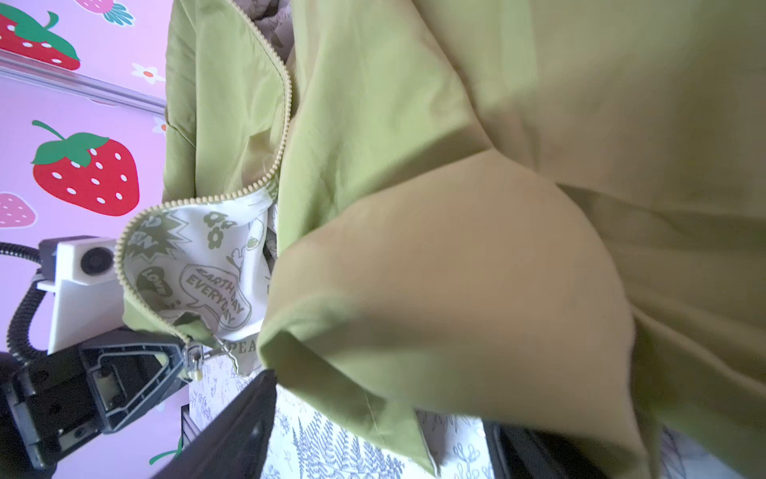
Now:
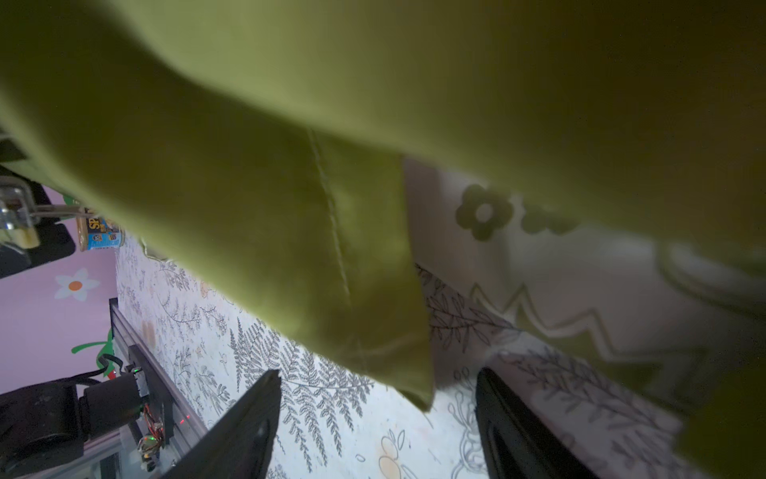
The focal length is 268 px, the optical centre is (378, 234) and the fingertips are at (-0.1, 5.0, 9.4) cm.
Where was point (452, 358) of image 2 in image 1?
[450, 437]
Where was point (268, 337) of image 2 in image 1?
[324, 432]
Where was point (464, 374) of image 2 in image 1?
[459, 448]
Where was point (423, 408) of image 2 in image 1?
[433, 473]
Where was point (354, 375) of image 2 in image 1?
[390, 458]
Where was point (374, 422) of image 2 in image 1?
out of view
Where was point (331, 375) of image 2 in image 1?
[374, 461]
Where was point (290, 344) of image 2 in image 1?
[341, 436]
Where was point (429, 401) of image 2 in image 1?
[431, 467]
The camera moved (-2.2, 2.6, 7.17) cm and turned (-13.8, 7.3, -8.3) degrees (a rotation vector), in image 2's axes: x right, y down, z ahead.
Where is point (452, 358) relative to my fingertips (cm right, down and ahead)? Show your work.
Same point in image 1: (450, 437)
Lens distortion: small
With the camera's turn undone = (450, 437) rotated by (13.8, -7.3, 8.3) degrees = (386, 352)
Disparity in x = 386 - 452 = -66 px
Pixels from centre = 386 - 378 = 8 px
Depth = (focal length * move right - pixels from centre * move ahead) / disparity = (268 * (-2.2) - 8 * 7.17) / (-66) = (-589.6 - 57.36) / (-66) = -646.96 / (-66) = 9.8 cm
Right of the camera ~ 2.7 cm
Down from the camera ~ 4.2 cm
From the fingertips = (right, down, depth) - fingertips = (2.7, 4.2, 9.8) - (-0.1, 5.0, 9.4) = (2.8, -0.8, 0.4) cm
If I closed now, would that point be between the fingertips? maybe
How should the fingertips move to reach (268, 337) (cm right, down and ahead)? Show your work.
Same point in image 1: (324, 432)
Lens distortion: small
With the camera's turn undone = (324, 432) rotated by (13.8, -7.3, 8.3) degrees = (275, 340)
Disparity in x = 275 - 268 = 7 px, too small to triangulate
Depth by eye ~ 18.8 cm
Right of the camera ~ -7.7 cm
Down from the camera ~ 6.8 cm
From the fingertips = (right, down, depth) - fingertips = (-7.7, 6.8, 18.8) - (-0.1, 5.0, 9.4) = (-7.6, 1.8, 9.4) cm
If I closed now, would that point be between the fingertips? no
